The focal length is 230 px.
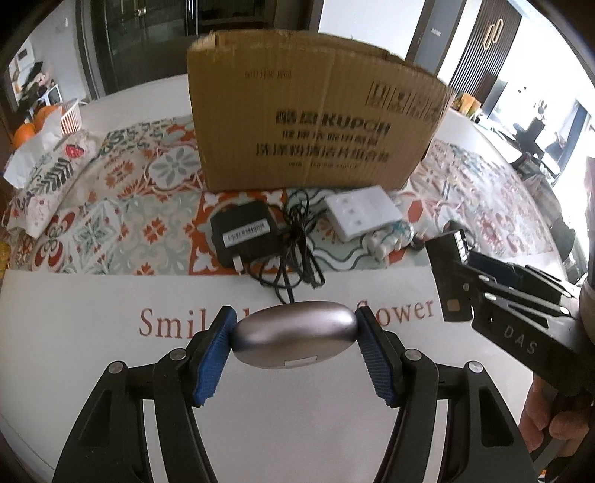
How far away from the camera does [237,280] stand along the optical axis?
0.189 m

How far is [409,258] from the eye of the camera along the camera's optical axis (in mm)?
221

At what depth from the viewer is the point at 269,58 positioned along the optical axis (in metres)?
0.112

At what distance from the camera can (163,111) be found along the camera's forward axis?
32.1cm

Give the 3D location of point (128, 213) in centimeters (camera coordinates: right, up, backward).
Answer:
(-19.0, 4.5, -20.7)

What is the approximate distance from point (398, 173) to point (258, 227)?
17.1 cm

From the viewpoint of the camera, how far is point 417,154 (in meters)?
0.204

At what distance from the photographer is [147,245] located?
192 millimetres

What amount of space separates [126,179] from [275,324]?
0.919 ft

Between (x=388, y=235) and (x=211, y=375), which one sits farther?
(x=388, y=235)

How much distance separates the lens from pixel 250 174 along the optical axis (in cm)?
21.1

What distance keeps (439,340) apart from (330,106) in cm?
23.4

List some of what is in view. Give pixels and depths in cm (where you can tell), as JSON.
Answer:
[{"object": "white switch panel", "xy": [363, 216], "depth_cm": 21.8}, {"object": "cardboard box", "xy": [312, 112], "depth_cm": 15.7}, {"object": "floral tissue pouch", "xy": [48, 182]}, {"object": "silver oval case", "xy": [294, 336], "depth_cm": 9.5}]

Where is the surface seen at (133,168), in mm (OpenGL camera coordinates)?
(-220, 115, -240)

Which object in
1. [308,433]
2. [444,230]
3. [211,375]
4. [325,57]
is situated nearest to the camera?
[211,375]

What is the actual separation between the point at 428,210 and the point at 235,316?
0.268 m

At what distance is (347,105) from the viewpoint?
15.3 cm

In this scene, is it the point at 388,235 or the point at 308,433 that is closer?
the point at 308,433
